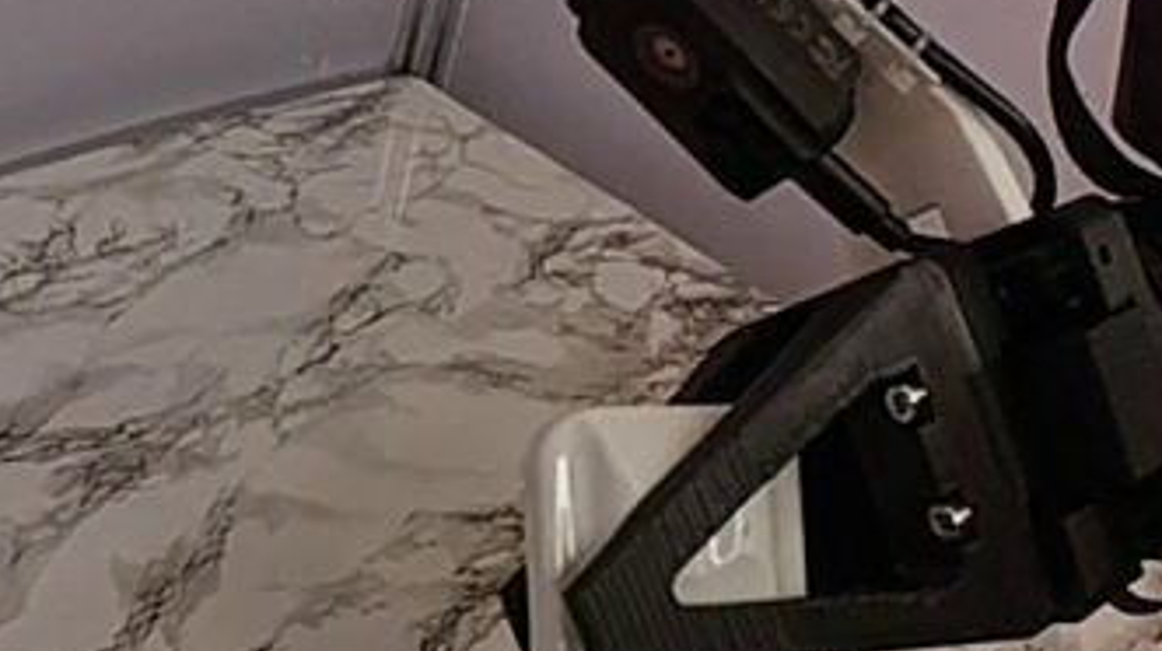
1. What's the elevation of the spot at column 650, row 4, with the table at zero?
27.6cm
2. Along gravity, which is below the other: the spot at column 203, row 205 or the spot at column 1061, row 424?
The spot at column 203, row 205
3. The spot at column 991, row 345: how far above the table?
25.1cm
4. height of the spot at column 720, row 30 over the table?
27.7cm
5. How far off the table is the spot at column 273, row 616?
0.0cm
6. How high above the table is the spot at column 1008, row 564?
22.5cm
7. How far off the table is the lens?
33.9cm
